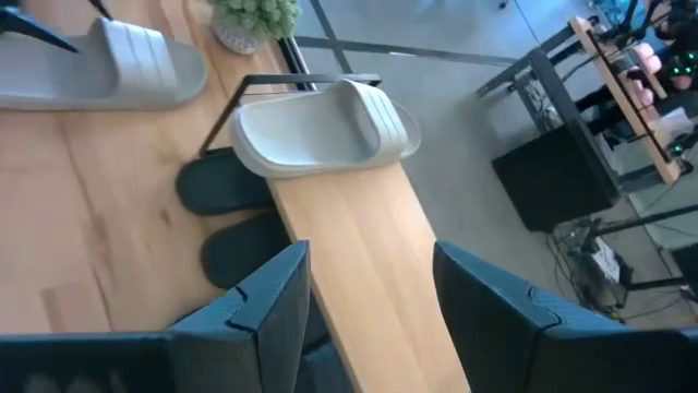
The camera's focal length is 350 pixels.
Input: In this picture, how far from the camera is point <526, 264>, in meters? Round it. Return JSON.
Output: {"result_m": 2.38}
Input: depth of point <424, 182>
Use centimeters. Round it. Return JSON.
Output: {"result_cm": 211}
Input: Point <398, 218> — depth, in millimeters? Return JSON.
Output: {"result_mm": 450}
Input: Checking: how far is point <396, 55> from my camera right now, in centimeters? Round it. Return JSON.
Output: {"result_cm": 246}
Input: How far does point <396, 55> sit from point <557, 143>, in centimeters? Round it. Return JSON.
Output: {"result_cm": 121}
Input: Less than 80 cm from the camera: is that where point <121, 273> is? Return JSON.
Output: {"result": true}
